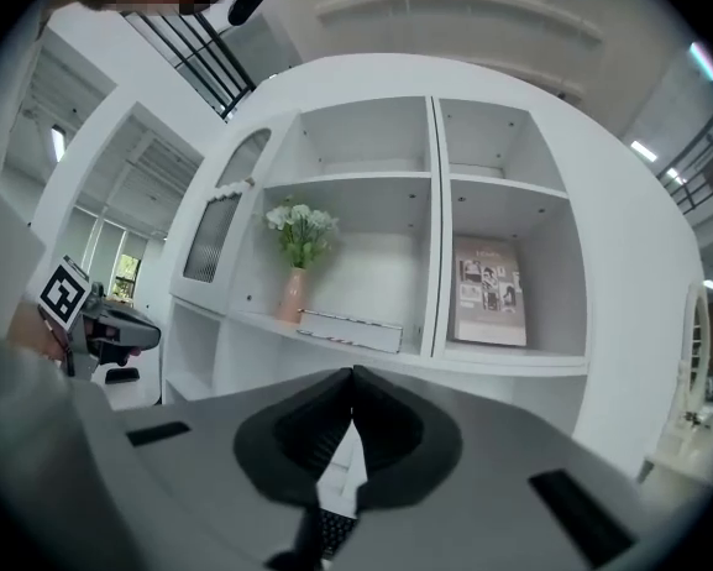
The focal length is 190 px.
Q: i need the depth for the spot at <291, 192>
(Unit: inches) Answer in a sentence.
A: The estimated depth of the spot at <291, 192> from the camera is 15.7 in.
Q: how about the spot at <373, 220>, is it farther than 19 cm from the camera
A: Yes
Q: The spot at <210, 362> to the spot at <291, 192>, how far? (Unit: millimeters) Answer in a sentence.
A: Between the spot at <210, 362> and the spot at <291, 192>, the distance is 644 mm.
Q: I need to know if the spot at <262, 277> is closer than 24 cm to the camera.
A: No
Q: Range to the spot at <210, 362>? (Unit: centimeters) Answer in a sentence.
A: The spot at <210, 362> appears at a camera distance of 54.6 cm.
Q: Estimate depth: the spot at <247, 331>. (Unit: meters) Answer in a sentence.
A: The camera is separated from the spot at <247, 331> by 0.409 m.
